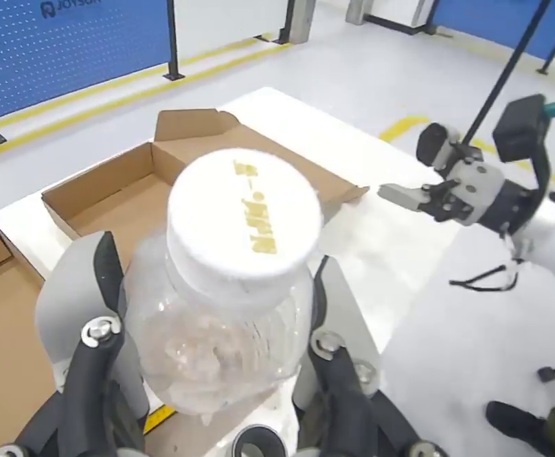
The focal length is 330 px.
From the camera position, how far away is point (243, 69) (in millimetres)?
3120

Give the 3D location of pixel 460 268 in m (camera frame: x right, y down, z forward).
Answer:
(0.861, 0.193, 1.651)

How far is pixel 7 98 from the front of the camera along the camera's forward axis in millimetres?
1845

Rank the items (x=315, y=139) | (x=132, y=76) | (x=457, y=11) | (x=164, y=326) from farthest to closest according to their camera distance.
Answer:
1. (x=457, y=11)
2. (x=132, y=76)
3. (x=315, y=139)
4. (x=164, y=326)

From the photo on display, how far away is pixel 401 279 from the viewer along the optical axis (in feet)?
1.81

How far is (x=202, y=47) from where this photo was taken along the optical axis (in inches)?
118.42

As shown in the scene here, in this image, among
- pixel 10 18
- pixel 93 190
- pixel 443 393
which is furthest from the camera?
pixel 10 18

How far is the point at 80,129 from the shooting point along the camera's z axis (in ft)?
6.83

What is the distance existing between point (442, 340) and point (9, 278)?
4.758 ft

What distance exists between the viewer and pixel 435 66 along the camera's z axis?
3787 mm

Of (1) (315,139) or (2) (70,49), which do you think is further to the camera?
(2) (70,49)

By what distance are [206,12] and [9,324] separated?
10.375ft

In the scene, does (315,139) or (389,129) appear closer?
(315,139)

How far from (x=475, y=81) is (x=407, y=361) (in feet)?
11.27

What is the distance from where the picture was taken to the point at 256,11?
3.34 metres

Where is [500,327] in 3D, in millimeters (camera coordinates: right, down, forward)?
(935, 417, 1446)

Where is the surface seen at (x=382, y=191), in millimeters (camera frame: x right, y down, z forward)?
(122, -42, 412)

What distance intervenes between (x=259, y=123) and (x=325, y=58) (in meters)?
3.14

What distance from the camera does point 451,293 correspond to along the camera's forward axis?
1.53m

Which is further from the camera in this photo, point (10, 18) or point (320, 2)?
point (320, 2)

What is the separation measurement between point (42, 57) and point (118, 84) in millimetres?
690

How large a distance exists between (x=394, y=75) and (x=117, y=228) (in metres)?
3.58

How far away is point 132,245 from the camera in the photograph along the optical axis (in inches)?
19.40
